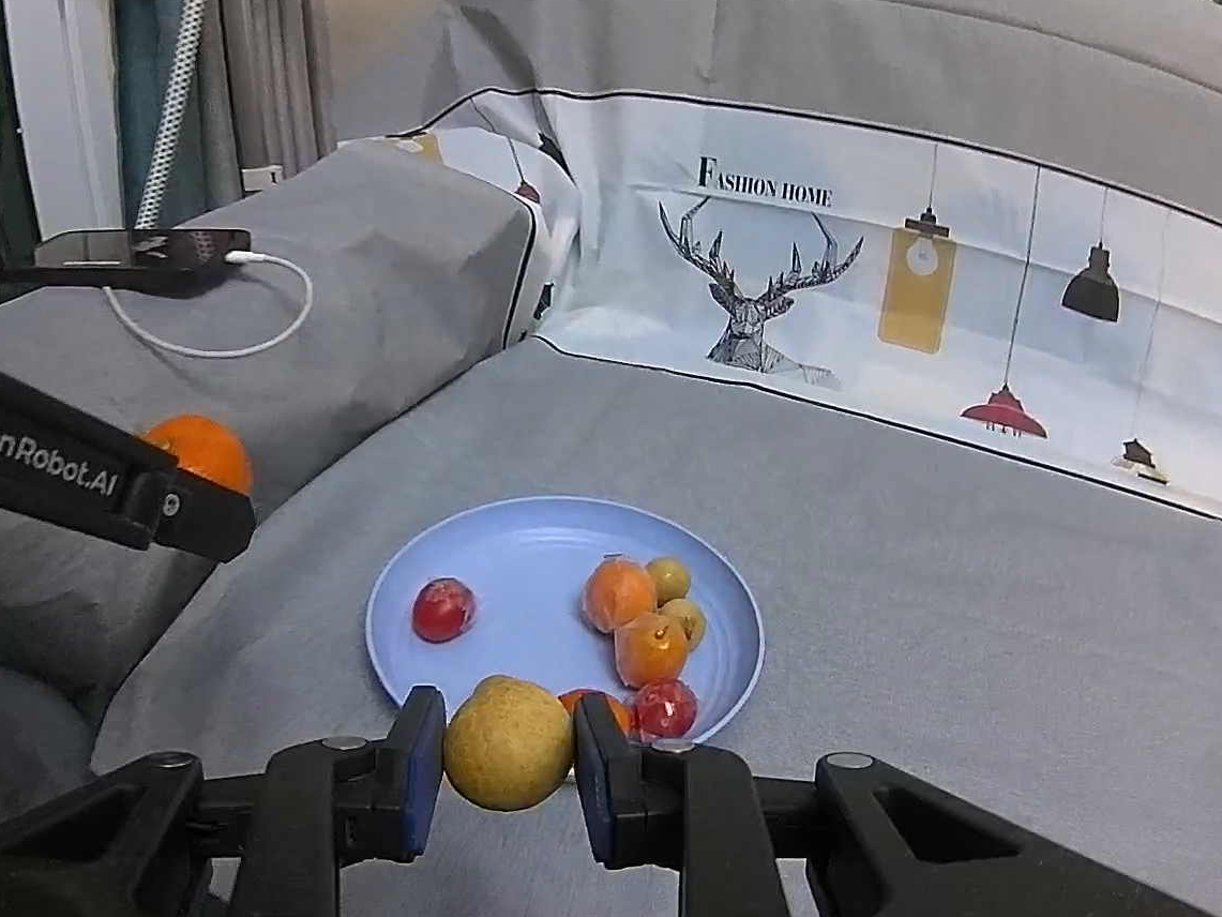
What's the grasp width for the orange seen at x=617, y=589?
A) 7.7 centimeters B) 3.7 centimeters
B

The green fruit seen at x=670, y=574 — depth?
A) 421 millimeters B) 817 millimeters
A

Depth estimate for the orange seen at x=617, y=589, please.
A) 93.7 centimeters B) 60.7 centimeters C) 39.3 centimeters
C

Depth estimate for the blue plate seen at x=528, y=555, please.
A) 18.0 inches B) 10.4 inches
A

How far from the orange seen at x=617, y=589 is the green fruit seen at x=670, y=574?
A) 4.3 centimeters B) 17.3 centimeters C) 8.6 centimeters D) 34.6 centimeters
A

